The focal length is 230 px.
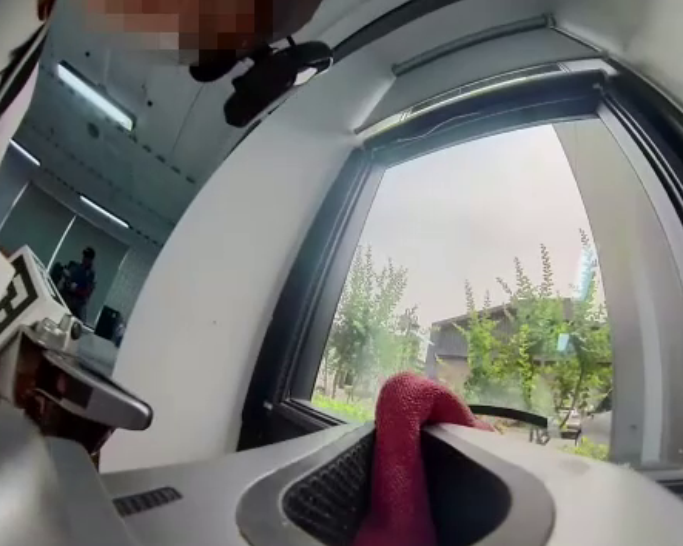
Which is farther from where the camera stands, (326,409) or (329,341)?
(329,341)

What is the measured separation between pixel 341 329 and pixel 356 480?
1.492ft

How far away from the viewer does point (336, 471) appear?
62 millimetres

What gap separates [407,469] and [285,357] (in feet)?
1.326

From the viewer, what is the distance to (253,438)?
398 millimetres

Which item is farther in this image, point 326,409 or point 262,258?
point 262,258

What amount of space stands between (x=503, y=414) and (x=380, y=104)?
3.370 feet

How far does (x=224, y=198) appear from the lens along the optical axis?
17.46 inches

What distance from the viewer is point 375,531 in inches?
2.35

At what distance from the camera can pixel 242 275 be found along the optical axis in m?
0.456

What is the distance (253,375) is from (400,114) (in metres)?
0.772

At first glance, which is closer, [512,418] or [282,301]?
[512,418]

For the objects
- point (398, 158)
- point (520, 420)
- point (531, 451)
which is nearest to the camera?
point (531, 451)

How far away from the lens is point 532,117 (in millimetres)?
424

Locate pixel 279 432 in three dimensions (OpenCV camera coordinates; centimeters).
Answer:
(-12.7, 28.4, 37.3)

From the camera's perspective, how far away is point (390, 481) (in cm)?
7.0

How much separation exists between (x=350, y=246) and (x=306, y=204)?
0.495ft

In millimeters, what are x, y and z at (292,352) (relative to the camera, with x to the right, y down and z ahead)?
(-102, 154, 453)

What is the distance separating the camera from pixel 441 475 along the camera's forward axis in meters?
0.063

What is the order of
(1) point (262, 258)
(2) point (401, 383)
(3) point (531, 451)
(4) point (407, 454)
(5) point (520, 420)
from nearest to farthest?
(3) point (531, 451) < (4) point (407, 454) < (2) point (401, 383) < (5) point (520, 420) < (1) point (262, 258)

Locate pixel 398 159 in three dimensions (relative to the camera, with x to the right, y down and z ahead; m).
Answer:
(0.168, -0.369, 0.717)

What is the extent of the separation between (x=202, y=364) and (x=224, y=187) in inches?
12.65

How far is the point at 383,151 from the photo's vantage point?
2.290 feet
